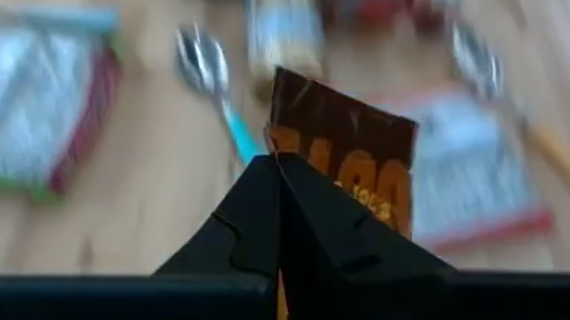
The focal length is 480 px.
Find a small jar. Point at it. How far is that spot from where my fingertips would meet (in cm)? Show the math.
Where the fingertips would meet: pixel (273, 173), depth ≈ 11.0 cm
Small jar: pixel (285, 22), depth ≈ 34.3 cm
Ahead = object depth - fingertip depth = 34.3 - 11.0 = 23.3 cm
Right of the fingertips ≈ 3.1 cm
Down from the fingertips ≈ -6.8 cm
Total distance = sqrt(ahead^2 + right^2 + down^2) = sqrt(23.3^2 + 3.1^2 + (-6.8)^2) = 24.5 cm
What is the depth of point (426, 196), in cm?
30.6
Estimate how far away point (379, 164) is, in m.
0.123
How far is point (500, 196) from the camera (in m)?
0.312
